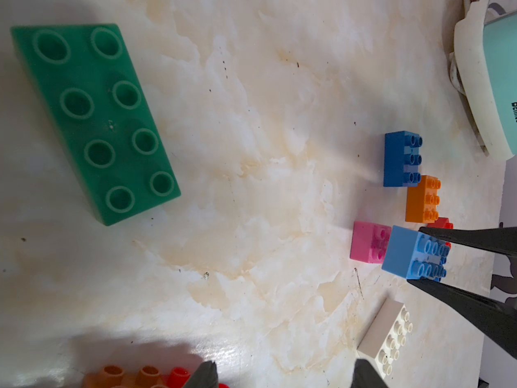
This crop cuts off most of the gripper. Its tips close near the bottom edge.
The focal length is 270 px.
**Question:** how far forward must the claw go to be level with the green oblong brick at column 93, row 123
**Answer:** 3.7 centimetres

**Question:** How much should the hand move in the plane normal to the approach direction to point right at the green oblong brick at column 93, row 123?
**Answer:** Left 6.5 centimetres; up 7.4 centimetres

